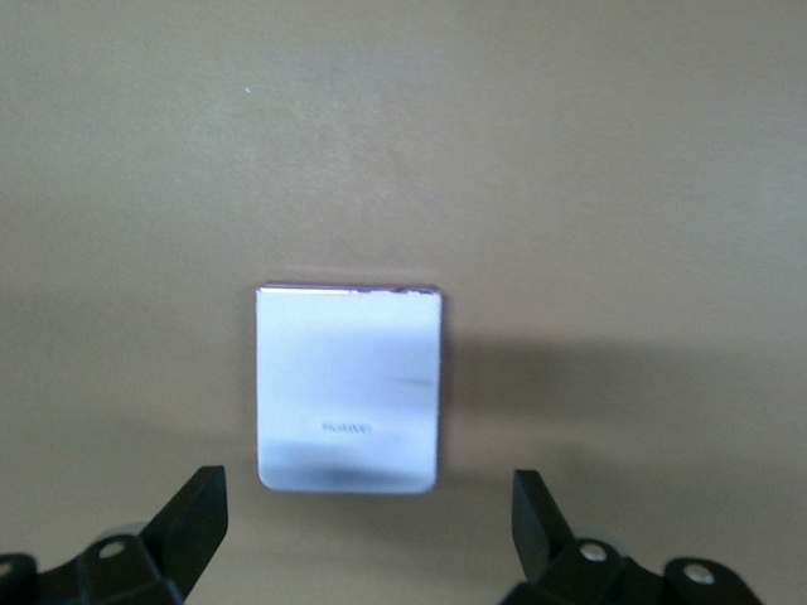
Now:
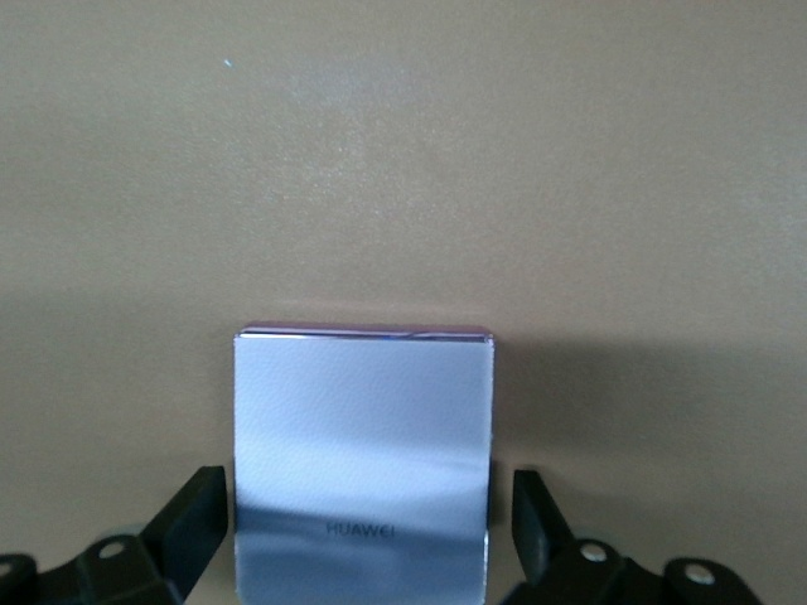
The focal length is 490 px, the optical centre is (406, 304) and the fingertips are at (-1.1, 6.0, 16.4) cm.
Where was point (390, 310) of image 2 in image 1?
[368, 274]
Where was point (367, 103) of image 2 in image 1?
[352, 121]
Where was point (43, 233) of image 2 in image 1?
[109, 216]
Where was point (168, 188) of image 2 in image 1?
[203, 183]
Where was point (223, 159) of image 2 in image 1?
[245, 161]
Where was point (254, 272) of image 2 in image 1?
[267, 246]
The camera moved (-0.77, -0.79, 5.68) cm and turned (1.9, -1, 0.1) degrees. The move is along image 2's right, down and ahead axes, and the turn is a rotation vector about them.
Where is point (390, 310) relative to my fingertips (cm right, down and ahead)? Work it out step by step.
Same point in image 1: (368, 274)
Lens distortion: small
Without the rotation = (368, 274) rotated by (-1.9, 1, -0.1) degrees = (377, 290)
Shift in y = 290 − 310 = -20 px
Pixels from centre = 290 − 304 = -14 px
Depth = (focal length × move down − pixels from centre × move ahead) / shift = (490 × (-0.79) − (-14) × 5.68) / (-20) = (-387.1 − (-79.52)) / (-20) = -307.58 / (-20) = 15.4 cm
Right of the camera = (x − centre x) × depth / focal length = (390 − 406) × 15.4 / 490 = -0.5 cm
Down from the camera = (y − centre y) × depth / focal length = (310 − 304) × 15.4 / 490 = 0.2 cm
Offset = (right, down, depth) − fingertips = (-0.5, 0.2, 15.4) − (-1.1, 6.0, 16.4) = (0.6, -5.8, -1.0) cm
Is that point where the fingertips would close? no
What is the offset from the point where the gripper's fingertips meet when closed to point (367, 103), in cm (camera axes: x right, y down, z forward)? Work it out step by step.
Same point in image 1: (352, 121)
Lens distortion: small
Without the rotation = (352, 121) rotated by (-1.9, 1, -0.1) degrees = (361, 140)
Shift in y = 140 − 103 = 37 px
Pixels from centre = 140 − 304 = -164 px
Depth = (focal length × move down − pixels from centre × move ahead) / shift = (490 × (-0.79) − (-164) × 5.68) / 37 = (-387.1 − (-931.52)) / 37 = 544.42 / 37 = 14.7 cm
Right of the camera = (x − centre x) × depth / focal length = (367 − 406) × 14.7 / 490 = -1.2 cm
Down from the camera = (y − centre y) × depth / focal length = (103 − 304) × 14.7 / 490 = -6.0 cm
Offset = (right, down, depth) − fingertips = (-1.2, -6.0, 14.7) − (-1.1, 6.0, 16.4) = (-0.1, -12.0, -1.7) cm
Is that point where the fingertips would close? no
